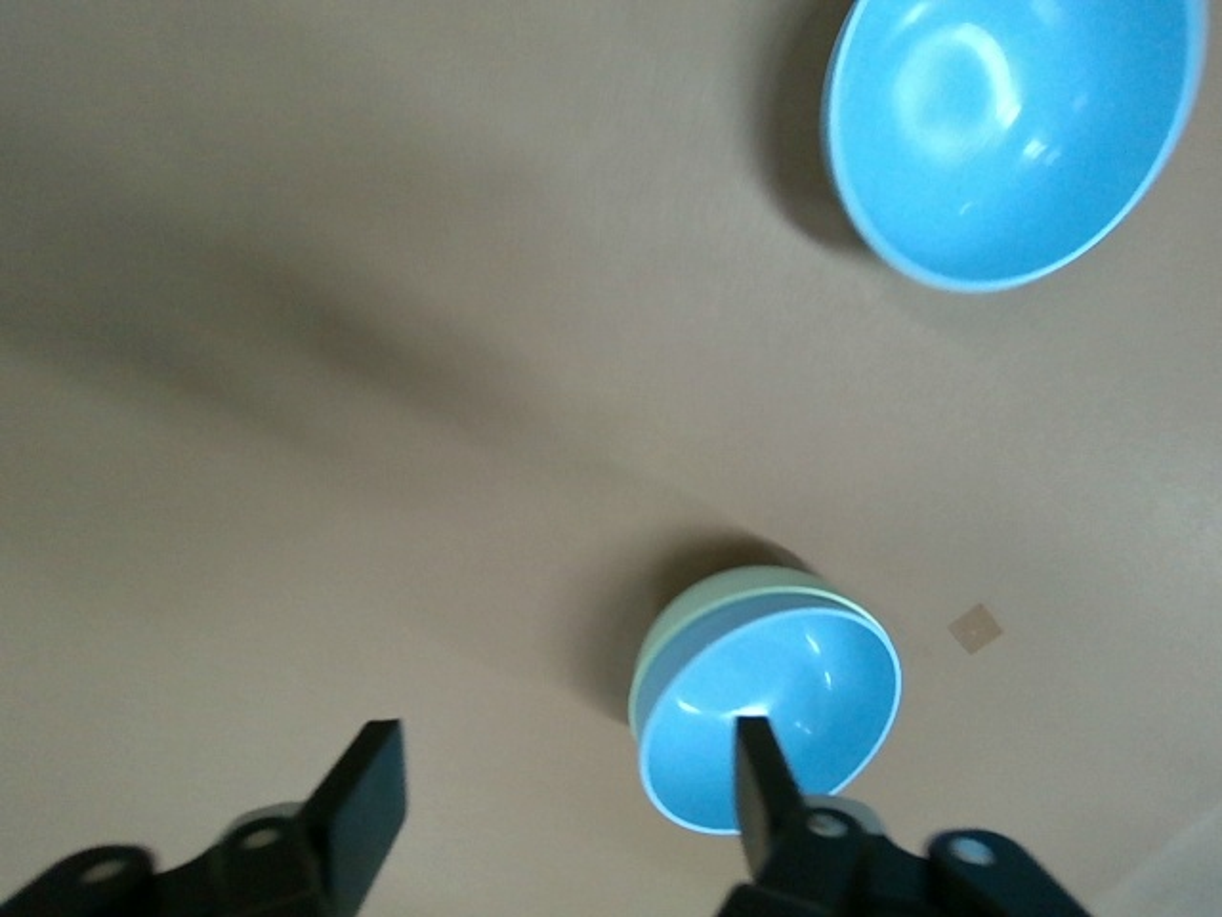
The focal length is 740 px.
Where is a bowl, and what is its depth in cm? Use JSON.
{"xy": [999, 132], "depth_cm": 29.9}
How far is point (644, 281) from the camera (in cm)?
32.6
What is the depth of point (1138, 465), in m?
0.391
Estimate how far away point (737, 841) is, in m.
0.477
